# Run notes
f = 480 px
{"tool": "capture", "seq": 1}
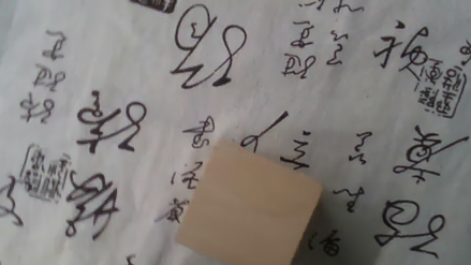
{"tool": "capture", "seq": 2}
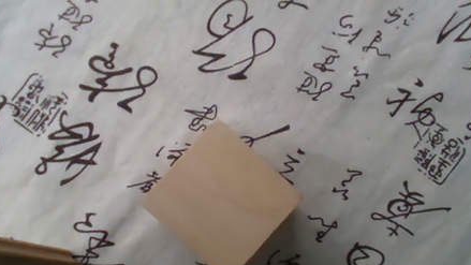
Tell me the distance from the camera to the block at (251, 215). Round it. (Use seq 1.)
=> 25 cm
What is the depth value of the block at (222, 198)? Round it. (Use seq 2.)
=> 25 cm
